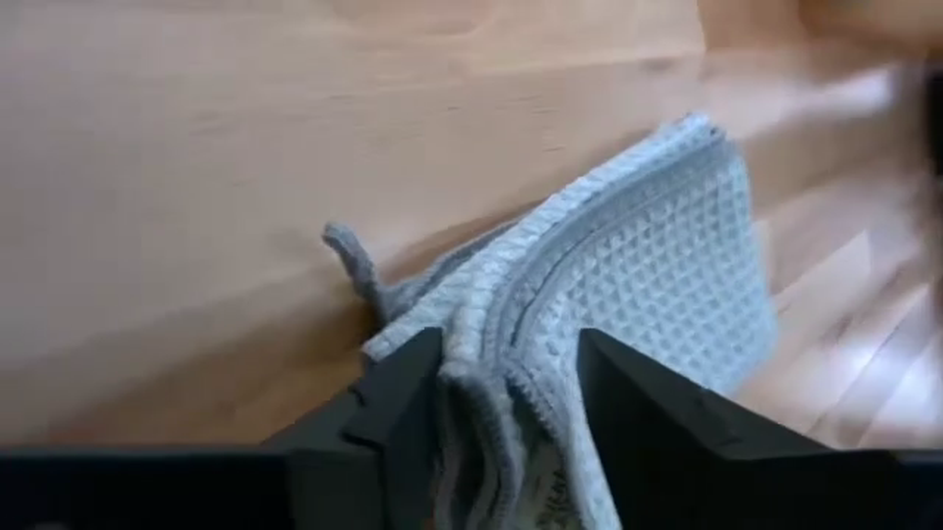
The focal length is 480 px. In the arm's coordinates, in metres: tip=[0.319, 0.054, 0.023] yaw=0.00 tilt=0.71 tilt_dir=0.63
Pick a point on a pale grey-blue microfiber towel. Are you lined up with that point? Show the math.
Pale grey-blue microfiber towel: pixel (626, 259)
Spot straight below the gripper: (499, 350)
Offset right in the image ~ 0.069 m
Offset up in the image ~ 0.025 m
Image right, in the arm's axes = (cos(yaw), sin(yaw)) = (cos(0.00), sin(0.00)) = (1.000, 0.000)
Image up, in the arm's axes = (-sin(yaw), cos(yaw)) = (0.000, 1.000)
Move = offset right * image right + offset up * image up = 0.069 * (1.000, 0.000) + 0.025 * (0.000, 1.000) = (0.069, 0.025) m
New position = tip + move = (0.319, 0.054) + (0.069, 0.025) = (0.388, 0.079) m
Distance to move = sqrt(0.069**2 + 0.025**2) = 0.073 m
Lined up (within 0.02 m)? 0.073 >= 0.02, so no
